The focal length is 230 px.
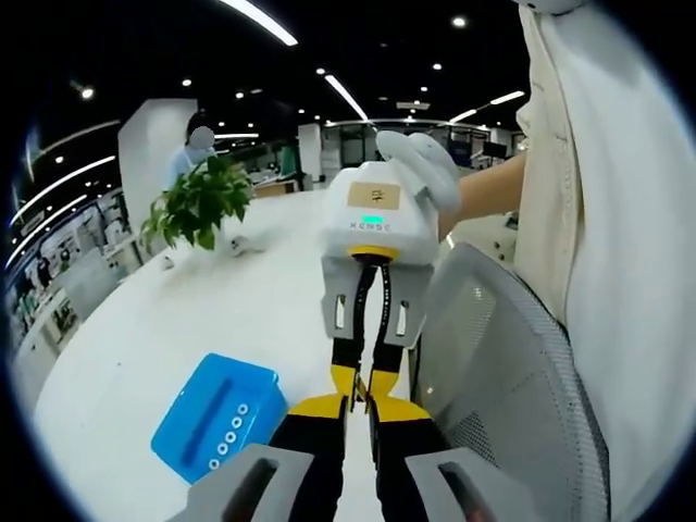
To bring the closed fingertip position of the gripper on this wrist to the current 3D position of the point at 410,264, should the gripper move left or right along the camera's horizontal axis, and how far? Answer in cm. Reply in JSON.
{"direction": "right", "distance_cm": 3.2}

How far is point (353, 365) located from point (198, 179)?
2.247 ft

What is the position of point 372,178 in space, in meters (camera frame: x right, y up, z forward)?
(0.006, 0.052, 0.105)

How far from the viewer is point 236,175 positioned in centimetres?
57.6

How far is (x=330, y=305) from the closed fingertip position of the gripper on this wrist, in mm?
75

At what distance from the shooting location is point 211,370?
247mm

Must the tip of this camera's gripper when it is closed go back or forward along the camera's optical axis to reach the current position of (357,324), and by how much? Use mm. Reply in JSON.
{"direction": "forward", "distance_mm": 53}

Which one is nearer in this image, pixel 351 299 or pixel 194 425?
pixel 351 299

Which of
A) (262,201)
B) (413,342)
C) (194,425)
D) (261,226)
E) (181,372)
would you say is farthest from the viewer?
(262,201)

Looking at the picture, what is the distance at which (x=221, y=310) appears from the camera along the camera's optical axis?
42.5 centimetres

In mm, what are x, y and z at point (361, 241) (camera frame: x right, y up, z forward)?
(1, 20, 106)

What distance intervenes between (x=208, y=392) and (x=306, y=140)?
6.319m

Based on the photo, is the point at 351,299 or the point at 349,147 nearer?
the point at 351,299

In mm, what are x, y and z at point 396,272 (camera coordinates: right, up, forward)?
(26, 8, 165)

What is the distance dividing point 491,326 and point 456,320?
0.204 ft

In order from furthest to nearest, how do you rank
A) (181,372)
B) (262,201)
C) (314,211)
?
(262,201) → (314,211) → (181,372)

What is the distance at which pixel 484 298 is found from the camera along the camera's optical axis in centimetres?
24.9

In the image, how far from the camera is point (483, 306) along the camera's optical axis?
0.814 feet

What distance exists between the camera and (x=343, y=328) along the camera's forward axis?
17.0 cm

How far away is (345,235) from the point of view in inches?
4.14

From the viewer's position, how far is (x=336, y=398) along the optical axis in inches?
3.86

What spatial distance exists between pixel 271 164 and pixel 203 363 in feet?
19.502

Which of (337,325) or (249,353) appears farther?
(249,353)

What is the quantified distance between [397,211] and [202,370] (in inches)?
11.75

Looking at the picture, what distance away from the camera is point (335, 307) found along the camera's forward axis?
170 millimetres

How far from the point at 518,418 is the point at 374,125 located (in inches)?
250.17

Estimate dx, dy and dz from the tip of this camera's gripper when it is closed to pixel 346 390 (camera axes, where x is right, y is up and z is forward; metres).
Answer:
(-0.014, -0.026, 0.052)
